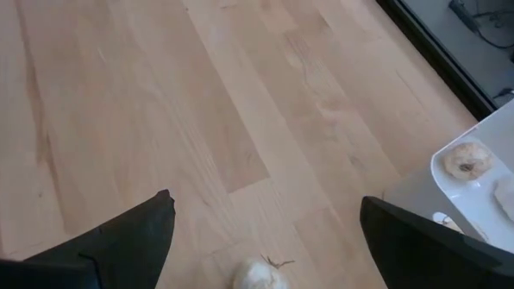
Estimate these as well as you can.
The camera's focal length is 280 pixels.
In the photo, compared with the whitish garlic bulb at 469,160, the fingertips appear lower.
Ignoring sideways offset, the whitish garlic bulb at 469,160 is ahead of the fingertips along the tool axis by 17.1 centimeters.
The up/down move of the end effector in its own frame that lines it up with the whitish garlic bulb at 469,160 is 4.7 centimeters down.
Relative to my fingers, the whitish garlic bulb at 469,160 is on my right.
